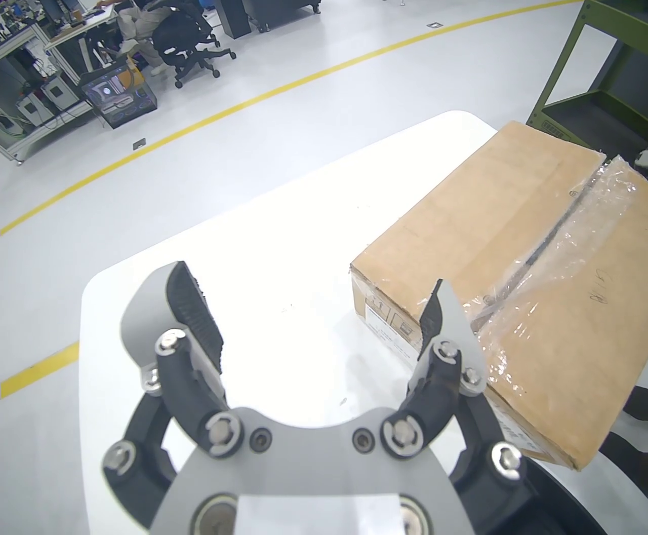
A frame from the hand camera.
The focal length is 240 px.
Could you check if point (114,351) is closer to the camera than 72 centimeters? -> Yes
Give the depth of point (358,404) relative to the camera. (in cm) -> About 33.5 centimeters
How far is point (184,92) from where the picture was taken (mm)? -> About 2248 millimeters
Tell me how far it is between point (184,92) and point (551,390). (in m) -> About 3.123 meters
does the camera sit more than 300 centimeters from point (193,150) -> No
